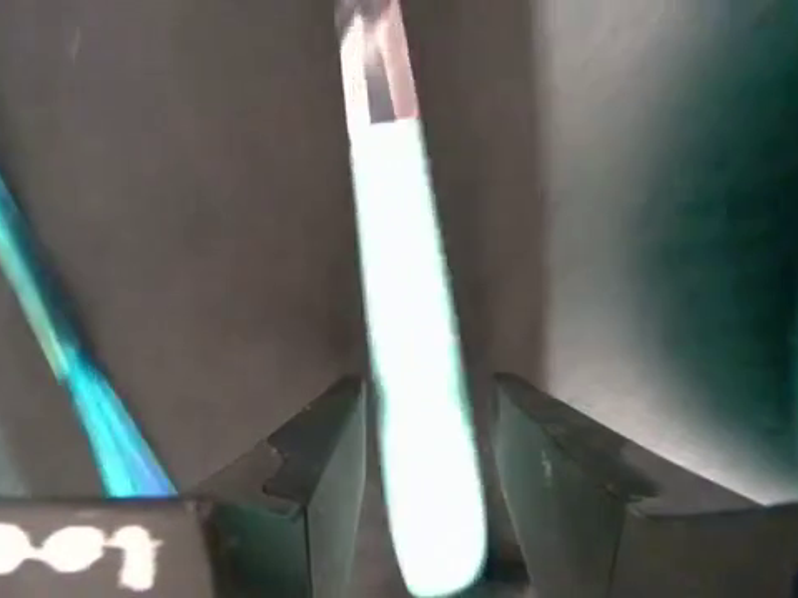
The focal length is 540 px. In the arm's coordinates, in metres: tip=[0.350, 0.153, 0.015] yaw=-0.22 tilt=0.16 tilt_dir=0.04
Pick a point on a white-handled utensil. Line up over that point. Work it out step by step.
White-handled utensil: at (406, 348)
Going straight down, the gripper lands at: (426, 382)
Error right in the picture: about -0.005 m
Error up in the picture: about 0.008 m
Picture right, in the arm's axes = (cos(yaw), sin(yaw)) = (cos(-0.22), sin(-0.22)) = (0.976, -0.218)
Picture up, in the arm's axes = (-sin(yaw), cos(yaw)) = (0.218, 0.976)
Move = error right * picture right + error up * picture up = -0.005 * (0.976, -0.218) + 0.008 * (0.218, 0.976) = (-0.003, 0.009) m
New position = tip + move = (0.350, 0.153) + (-0.003, 0.009) = (0.347, 0.162) m
Length of the move = sqrt((-0.003)^2 + 0.009^2) = 0.009 m
Lined up before moving (within 0.02 m)? 0.009 < 0.02, so yes
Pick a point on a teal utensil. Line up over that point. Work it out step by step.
Teal utensil: at (22, 273)
Going straight down, the gripper lands at: (426, 382)
Error right in the picture: about -0.081 m
Error up in the picture: about 0.025 m
Picture right, in the arm's axes = (cos(yaw), sin(yaw)) = (cos(-0.22), sin(-0.22)) = (0.976, -0.218)
Picture up, in the arm's axes = (-sin(yaw), cos(yaw)) = (0.218, 0.976)
Move = error right * picture right + error up * picture up = -0.081 * (0.976, -0.218) + 0.025 * (0.218, 0.976) = (-0.074, 0.042) m
New position = tip + move = (0.350, 0.153) + (-0.074, 0.042) = (0.276, 0.195) m
Length of the move = sqrt((-0.074)^2 + 0.042^2) = 0.085 m
Lined up before moving (within 0.02 m)? 0.085 >= 0.02, so no
